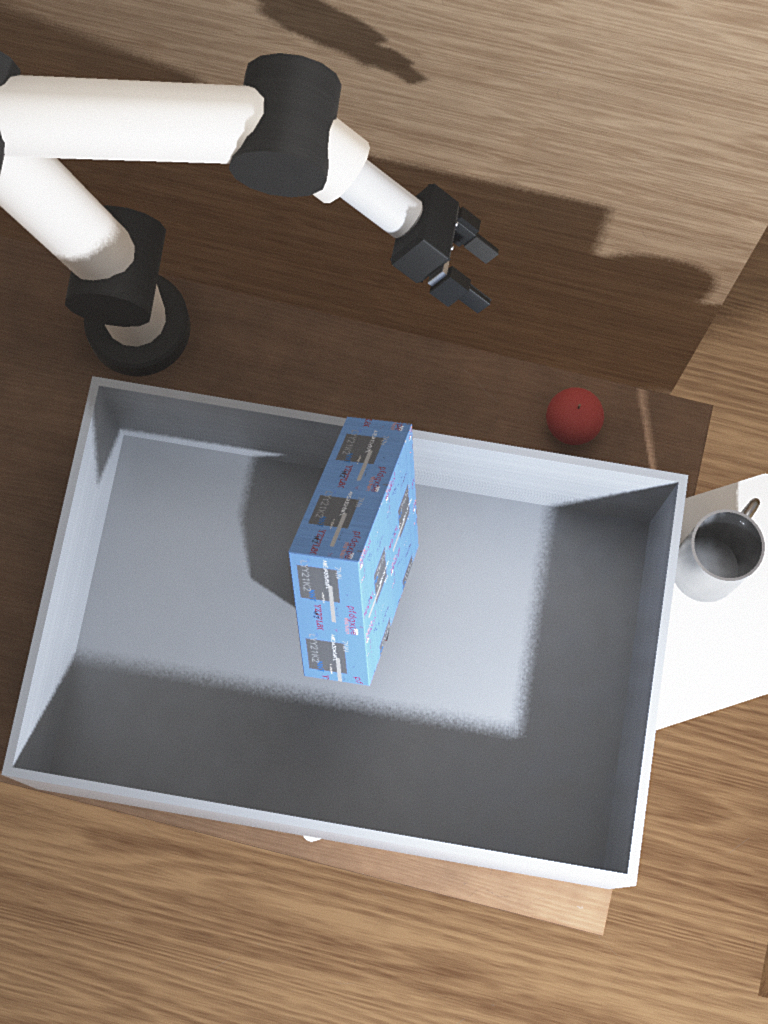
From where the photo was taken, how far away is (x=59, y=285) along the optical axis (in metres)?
1.804

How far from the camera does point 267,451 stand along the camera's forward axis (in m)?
1.724

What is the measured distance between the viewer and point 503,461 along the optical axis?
1.611 metres

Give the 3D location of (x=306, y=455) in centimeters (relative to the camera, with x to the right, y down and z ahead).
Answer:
(-8.3, -6.0, 171.3)

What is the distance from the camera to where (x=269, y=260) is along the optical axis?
222.7 centimetres

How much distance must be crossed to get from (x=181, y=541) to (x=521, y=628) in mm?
378

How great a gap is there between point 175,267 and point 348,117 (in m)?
0.635

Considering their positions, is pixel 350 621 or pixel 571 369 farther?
pixel 571 369

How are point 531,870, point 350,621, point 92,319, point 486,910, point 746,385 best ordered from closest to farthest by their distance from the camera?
point 350,621, point 531,870, point 92,319, point 486,910, point 746,385

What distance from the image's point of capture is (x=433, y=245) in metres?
1.456

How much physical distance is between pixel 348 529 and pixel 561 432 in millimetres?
397

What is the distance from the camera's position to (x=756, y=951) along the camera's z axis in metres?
2.255

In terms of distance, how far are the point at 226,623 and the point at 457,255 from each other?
2.051ft

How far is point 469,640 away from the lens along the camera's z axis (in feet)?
5.593

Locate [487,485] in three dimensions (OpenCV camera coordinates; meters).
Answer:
(0.110, -0.028, 1.705)

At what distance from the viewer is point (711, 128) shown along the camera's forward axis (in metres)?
1.606

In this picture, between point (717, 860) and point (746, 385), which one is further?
point (746, 385)
